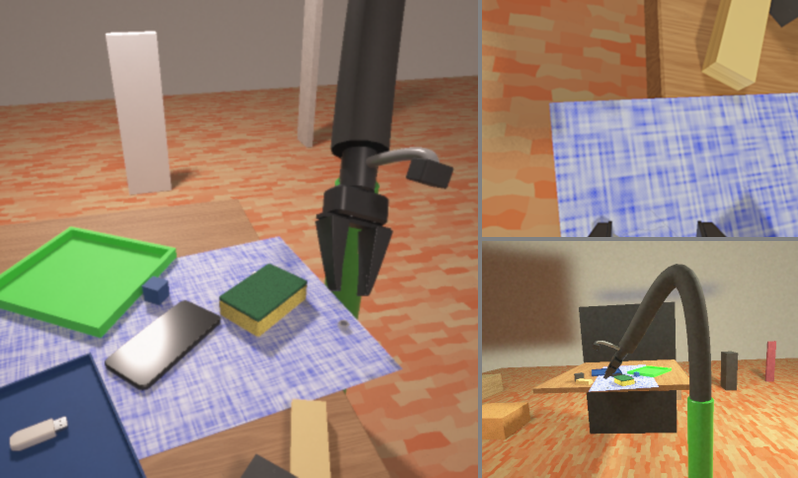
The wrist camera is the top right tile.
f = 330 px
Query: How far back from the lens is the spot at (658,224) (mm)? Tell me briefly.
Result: The distance between the lens and the spot at (658,224) is 209 millimeters.
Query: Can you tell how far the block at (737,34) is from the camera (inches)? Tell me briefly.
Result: The depth of the block at (737,34) is 9.8 inches.
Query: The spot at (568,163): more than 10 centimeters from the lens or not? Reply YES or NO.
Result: YES.
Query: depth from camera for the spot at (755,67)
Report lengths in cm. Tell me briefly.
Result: The camera is separated from the spot at (755,67) by 24.7 centimeters.
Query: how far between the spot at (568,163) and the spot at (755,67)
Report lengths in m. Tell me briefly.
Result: The real-world distance between the spot at (568,163) and the spot at (755,67) is approximately 0.151 meters.
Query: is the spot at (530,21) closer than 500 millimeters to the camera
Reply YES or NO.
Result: NO.
